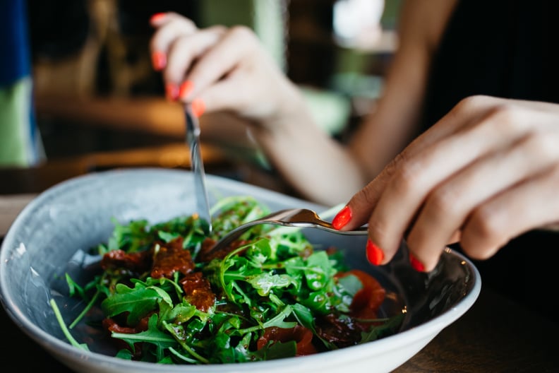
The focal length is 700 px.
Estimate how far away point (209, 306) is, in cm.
37.0
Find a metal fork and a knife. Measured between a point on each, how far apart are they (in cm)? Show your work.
Metal fork: at (285, 221), depth: about 38.6 cm
Knife: at (197, 166), depth: about 47.6 cm
Gap in the image plane: about 6.8 cm
Depth gap = 47.6 - 38.6 = 9.0 cm
Distance = sqrt(gap in the image plane^2 + depth gap^2) = sqrt(6.8^2 + 9.0^2) = 11.3 cm
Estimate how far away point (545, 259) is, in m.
0.592
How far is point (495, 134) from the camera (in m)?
0.304
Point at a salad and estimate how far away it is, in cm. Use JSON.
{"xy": [226, 292], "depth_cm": 37.9}
